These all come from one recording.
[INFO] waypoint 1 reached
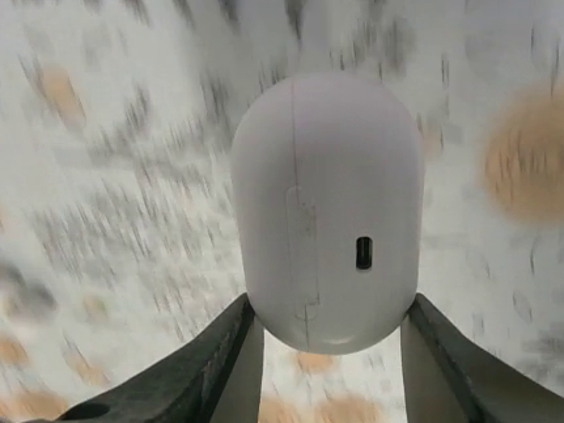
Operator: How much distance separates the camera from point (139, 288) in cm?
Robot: 22.4 cm
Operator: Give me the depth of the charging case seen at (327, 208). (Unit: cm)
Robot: 11.3 cm
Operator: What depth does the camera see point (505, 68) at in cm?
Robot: 15.1 cm
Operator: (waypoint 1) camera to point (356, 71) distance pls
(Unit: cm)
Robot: 16.0 cm
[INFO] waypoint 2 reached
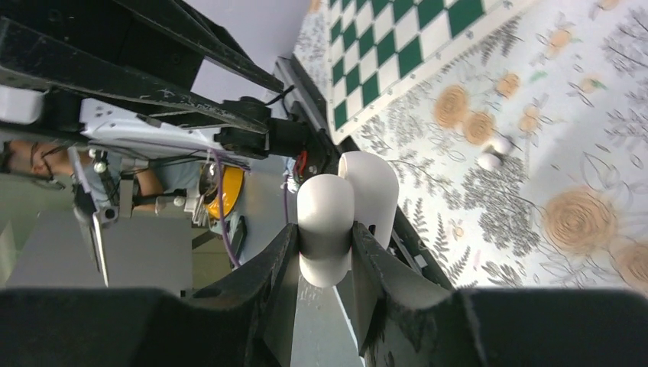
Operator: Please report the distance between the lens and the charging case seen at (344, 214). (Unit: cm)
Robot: 13.0 cm
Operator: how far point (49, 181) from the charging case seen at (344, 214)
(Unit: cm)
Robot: 99.0 cm
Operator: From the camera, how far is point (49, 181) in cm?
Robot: 82.3 cm
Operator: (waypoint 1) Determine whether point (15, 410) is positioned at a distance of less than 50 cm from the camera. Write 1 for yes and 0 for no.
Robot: 1
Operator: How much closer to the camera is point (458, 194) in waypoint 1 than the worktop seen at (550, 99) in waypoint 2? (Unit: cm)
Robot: 5.6 cm
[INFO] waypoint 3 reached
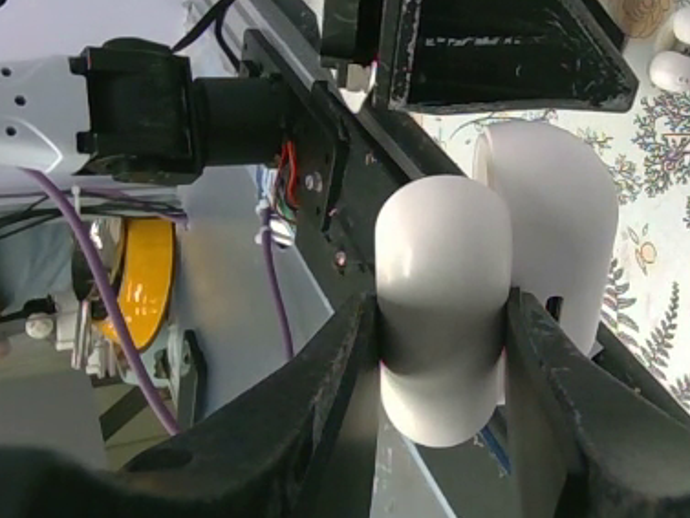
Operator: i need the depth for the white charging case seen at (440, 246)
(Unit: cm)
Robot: 12.7 cm
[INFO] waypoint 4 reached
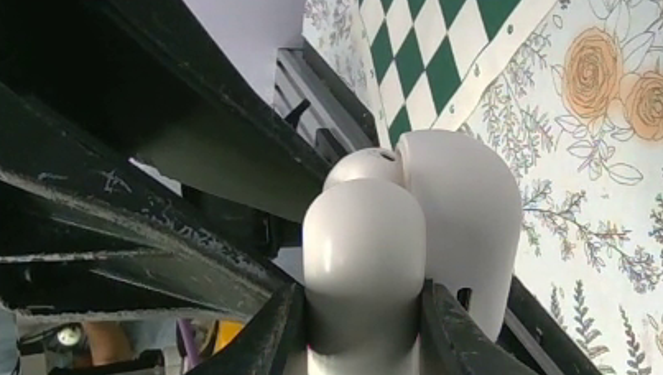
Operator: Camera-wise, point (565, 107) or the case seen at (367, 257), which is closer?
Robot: the case seen at (367, 257)
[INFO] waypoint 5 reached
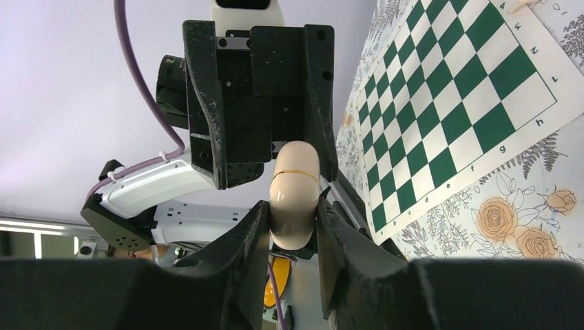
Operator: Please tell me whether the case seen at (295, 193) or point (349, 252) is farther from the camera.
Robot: the case seen at (295, 193)
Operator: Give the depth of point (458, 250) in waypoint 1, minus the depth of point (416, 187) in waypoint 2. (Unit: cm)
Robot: -15.4 cm
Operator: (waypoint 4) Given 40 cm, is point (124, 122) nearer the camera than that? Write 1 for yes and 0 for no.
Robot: 1
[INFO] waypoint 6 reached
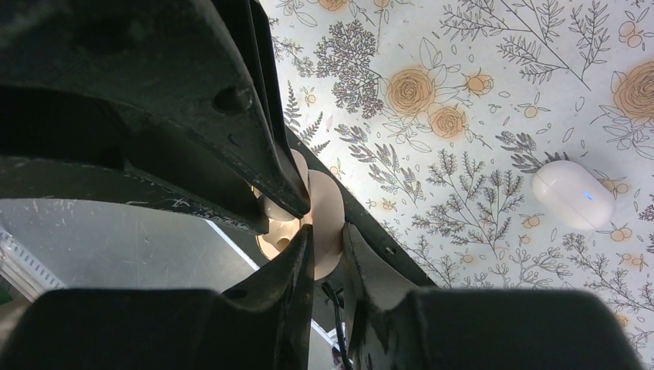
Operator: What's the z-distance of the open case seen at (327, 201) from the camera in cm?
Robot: 13.5 cm
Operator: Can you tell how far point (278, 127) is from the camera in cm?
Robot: 12.8 cm
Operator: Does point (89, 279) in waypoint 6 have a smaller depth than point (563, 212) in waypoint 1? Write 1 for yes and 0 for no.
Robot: 0
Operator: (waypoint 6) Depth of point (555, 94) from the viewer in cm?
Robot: 25.9 cm
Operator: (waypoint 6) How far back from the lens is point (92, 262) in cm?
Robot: 51.4 cm
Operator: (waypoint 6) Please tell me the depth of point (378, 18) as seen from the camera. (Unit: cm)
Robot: 27.5 cm
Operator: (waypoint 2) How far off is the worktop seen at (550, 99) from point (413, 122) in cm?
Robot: 13.8 cm
